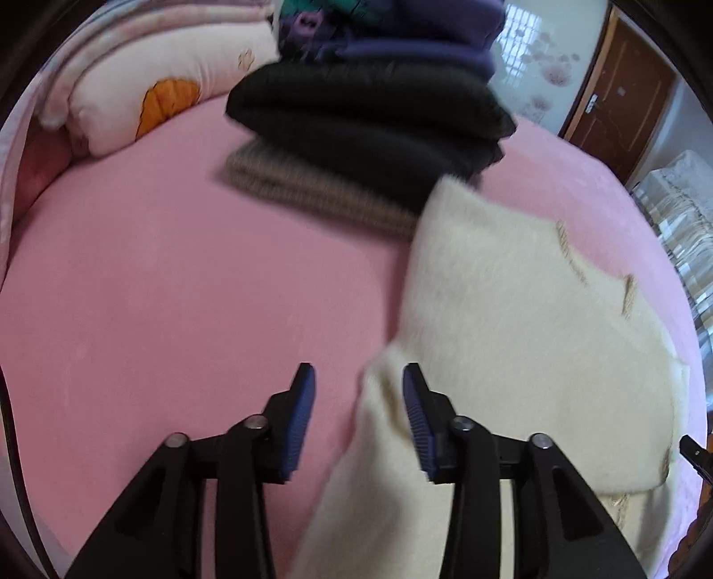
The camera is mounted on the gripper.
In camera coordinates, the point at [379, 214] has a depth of 227 mm.
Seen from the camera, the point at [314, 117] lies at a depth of 187 mm.
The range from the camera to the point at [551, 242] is 253 mm.
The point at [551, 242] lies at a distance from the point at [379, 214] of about 209 mm.
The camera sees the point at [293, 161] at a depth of 223 mm.
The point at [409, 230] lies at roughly 227 mm from the camera.
